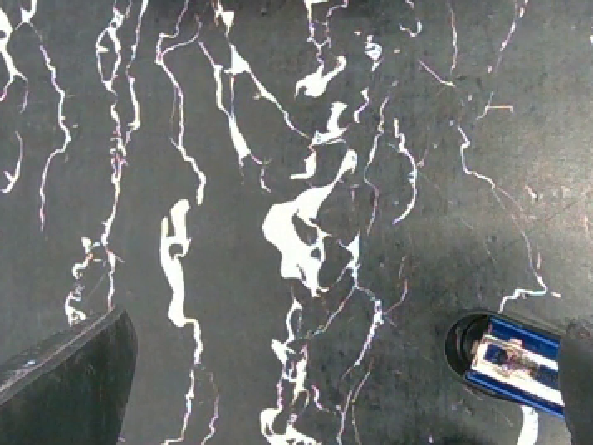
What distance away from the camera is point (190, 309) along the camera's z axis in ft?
0.990

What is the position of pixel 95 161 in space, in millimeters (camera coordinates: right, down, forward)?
(-86, -26, 318)

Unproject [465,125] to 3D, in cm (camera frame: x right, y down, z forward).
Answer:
(6.5, -3.7, 27.0)

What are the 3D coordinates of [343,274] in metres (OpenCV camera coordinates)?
(0.019, 0.021, 0.282)

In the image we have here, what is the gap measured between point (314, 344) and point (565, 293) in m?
0.098

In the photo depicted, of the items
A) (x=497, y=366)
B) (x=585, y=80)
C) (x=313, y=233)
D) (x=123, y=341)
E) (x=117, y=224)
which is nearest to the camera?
(x=123, y=341)

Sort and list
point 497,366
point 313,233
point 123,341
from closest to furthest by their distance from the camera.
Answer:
point 123,341 → point 497,366 → point 313,233

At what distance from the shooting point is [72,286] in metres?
0.319

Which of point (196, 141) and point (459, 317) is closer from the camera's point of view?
point (459, 317)

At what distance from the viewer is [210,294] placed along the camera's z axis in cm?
29.9

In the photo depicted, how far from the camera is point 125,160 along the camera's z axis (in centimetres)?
31.3

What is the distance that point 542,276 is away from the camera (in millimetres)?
259

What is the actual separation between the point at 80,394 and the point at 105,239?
0.648ft

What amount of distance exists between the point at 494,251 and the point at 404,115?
6.3cm

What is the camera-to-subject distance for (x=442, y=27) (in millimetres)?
274

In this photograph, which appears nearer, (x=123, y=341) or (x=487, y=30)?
(x=123, y=341)

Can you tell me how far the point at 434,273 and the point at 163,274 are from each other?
0.113 m

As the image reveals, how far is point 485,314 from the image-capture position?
0.242 meters

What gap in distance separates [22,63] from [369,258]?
179 millimetres

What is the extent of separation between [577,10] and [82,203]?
216 mm

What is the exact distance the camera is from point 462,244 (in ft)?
0.881

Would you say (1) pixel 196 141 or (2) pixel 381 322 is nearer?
(2) pixel 381 322

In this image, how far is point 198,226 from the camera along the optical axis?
30.2 centimetres
